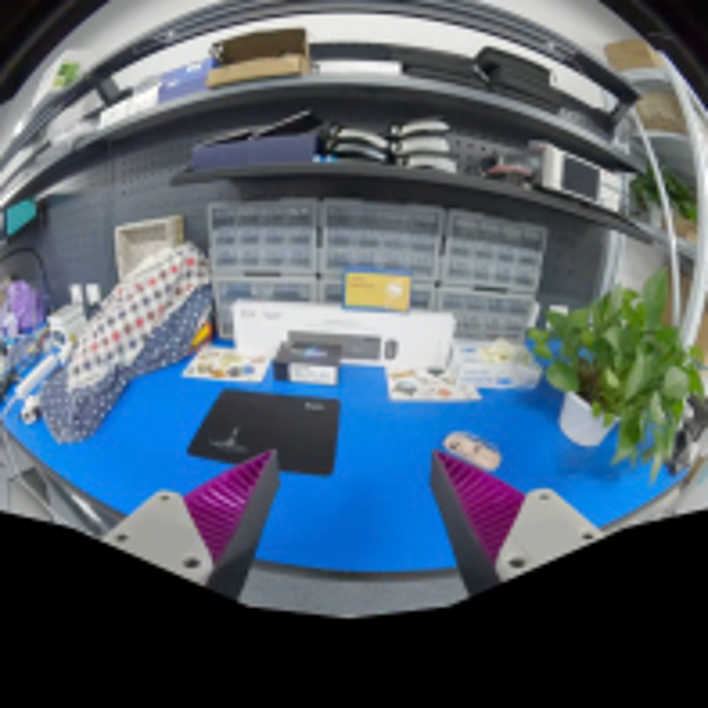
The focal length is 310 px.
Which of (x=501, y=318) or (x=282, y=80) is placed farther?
(x=501, y=318)

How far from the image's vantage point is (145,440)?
0.491m

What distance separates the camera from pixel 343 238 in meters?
0.697

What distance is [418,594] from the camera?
903mm

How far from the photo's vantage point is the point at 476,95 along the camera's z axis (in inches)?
18.36

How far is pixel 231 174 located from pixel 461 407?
670 mm

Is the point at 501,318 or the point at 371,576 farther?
the point at 501,318

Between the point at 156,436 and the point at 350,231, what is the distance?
0.609 meters

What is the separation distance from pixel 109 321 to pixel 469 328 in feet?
2.996

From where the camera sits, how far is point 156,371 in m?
0.700

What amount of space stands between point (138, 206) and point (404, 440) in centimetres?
109.5

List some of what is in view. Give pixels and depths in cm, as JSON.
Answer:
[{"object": "blue worktop", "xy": [379, 472], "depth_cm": 48.8}, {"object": "mouse", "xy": [476, 454], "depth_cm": 50.1}]

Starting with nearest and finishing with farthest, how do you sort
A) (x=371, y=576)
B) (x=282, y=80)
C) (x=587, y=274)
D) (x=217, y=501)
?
1. (x=217, y=501)
2. (x=371, y=576)
3. (x=282, y=80)
4. (x=587, y=274)

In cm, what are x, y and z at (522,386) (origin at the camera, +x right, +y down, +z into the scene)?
(41.7, 8.6, 69.7)

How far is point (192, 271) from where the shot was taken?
0.774 meters

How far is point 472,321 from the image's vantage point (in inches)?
30.86

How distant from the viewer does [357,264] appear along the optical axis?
0.727m

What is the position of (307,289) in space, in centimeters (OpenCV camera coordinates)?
(-11.5, -15.9, 75.9)
